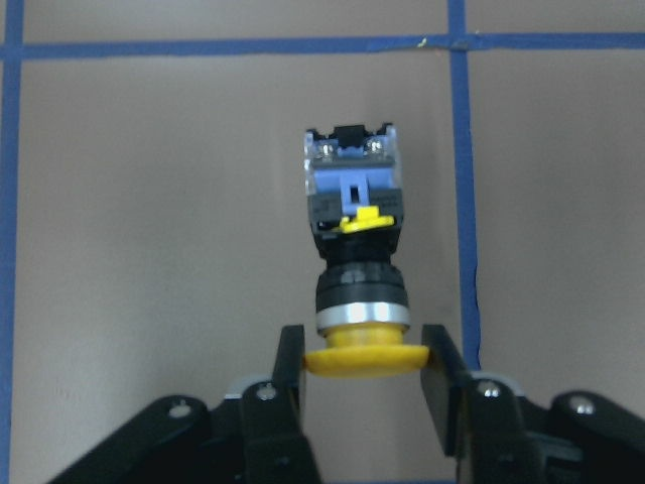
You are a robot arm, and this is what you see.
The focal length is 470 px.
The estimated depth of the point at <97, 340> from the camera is 0.24 metres.
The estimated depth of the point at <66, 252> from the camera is 0.25 metres.
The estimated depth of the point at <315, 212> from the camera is 0.15 metres.
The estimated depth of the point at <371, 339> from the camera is 0.14 metres.
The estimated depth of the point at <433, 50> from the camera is 0.27 metres.
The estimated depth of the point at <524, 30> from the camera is 0.28 metres.
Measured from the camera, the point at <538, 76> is 0.28 metres away.
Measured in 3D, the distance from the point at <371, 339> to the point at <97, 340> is 0.17 metres.
